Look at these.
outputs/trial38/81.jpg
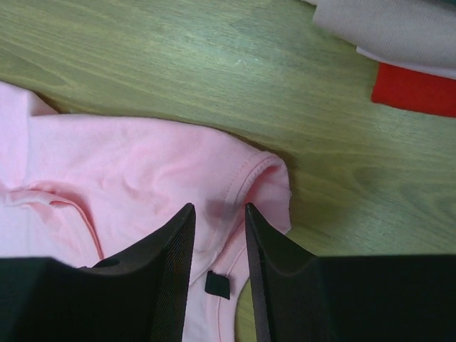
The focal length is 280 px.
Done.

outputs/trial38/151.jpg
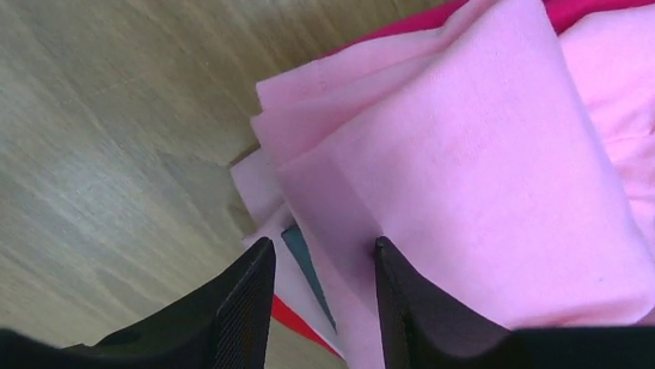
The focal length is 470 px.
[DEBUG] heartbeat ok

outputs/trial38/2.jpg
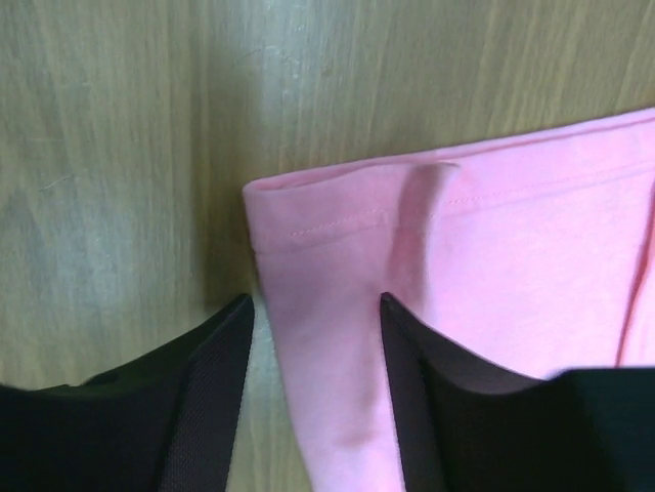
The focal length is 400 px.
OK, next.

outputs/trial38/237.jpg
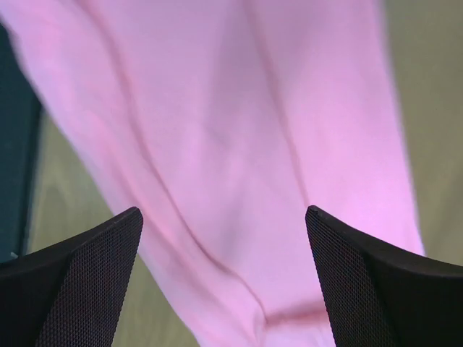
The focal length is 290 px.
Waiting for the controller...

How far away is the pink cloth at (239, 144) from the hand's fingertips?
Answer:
10.8cm in a straight line.
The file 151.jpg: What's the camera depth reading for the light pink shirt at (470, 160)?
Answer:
14.3cm.
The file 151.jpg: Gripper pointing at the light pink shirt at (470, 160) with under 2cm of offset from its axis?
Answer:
no
